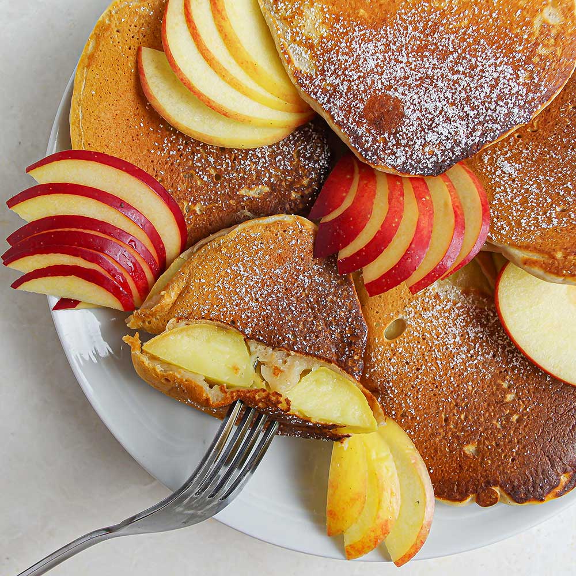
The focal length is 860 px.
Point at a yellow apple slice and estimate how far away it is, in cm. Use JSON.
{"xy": [194, 109], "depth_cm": 32.5}
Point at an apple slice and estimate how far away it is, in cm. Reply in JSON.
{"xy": [120, 188], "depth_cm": 32.0}
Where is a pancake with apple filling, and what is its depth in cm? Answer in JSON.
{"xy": [253, 381], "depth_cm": 32.1}
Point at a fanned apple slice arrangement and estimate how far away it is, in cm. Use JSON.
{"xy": [400, 224], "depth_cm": 33.0}
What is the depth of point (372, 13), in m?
0.322
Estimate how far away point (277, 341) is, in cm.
32.9
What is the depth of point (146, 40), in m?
0.328
